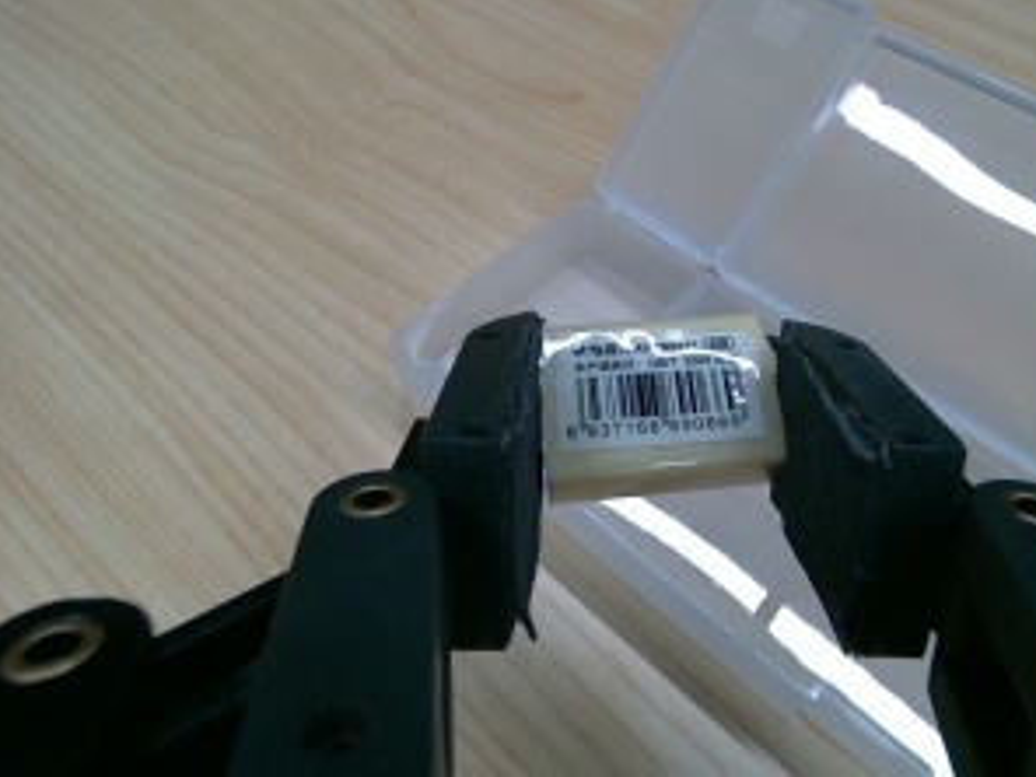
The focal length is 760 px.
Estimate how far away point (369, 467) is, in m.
0.18
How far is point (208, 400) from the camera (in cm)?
18.8
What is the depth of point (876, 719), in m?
0.15
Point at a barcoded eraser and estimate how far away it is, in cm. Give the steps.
Pixel: (663, 421)
Edges: (653, 324), (667, 492)
Apparent size = sqrt((667 - 653)^2 + (492 - 324)^2) = 169 px
Actual size: about 2.3 cm
Distance from the camera = focal length * actual size / apparent size = 760 * 2.3 / 169 = 10.3 cm
